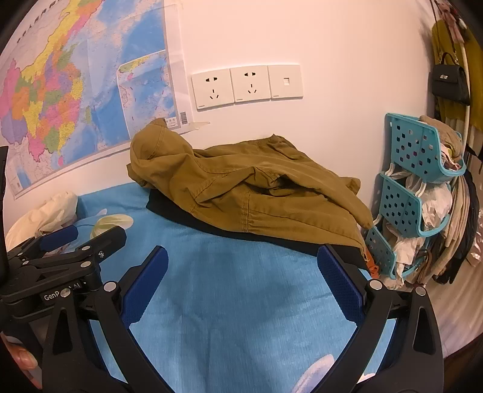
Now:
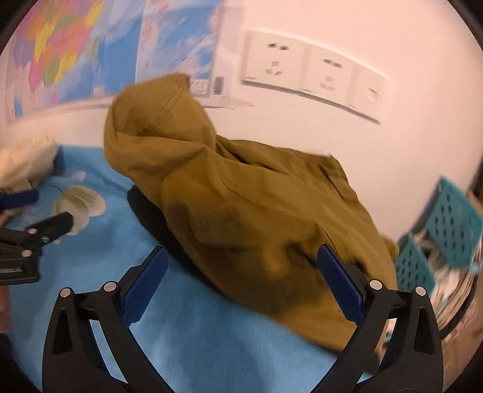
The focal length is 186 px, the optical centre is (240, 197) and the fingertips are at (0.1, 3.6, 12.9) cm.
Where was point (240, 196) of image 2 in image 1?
[214, 173]
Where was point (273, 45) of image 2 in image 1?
[208, 79]
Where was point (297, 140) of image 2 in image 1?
[246, 133]
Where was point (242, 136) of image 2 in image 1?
[210, 144]
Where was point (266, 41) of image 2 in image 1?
[202, 78]
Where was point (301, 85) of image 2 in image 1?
[234, 98]
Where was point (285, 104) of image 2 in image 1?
[229, 114]
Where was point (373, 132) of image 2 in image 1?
[300, 105]
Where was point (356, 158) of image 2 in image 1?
[293, 128]
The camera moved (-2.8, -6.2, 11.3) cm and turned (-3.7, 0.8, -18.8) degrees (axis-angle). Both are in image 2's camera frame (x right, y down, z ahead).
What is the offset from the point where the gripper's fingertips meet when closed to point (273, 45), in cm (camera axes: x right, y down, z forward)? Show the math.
Match in image 1: (208, 79)
Lens distortion: too large to triangulate
Estimated depth ≈ 17.9 cm
Right of the camera ≈ 4.3 cm
Down from the camera ≈ -19.7 cm
From the fingertips = (right, down, depth) - fingertips = (4.3, -19.7, 17.9) - (0.1, 3.6, 12.9) = (4.2, -23.3, 5.0) cm
Between the fingers? no
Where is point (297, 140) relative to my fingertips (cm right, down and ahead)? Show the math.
Match in image 1: (246, 133)
Lens distortion: too large to triangulate
Estimated depth ≈ 22.7 cm
Right of the camera ≈ 7.4 cm
Down from the camera ≈ -7.4 cm
From the fingertips = (right, down, depth) - fingertips = (7.4, -7.4, 22.7) - (0.1, 3.6, 12.9) = (7.3, -11.0, 9.8) cm
Between the fingers? no
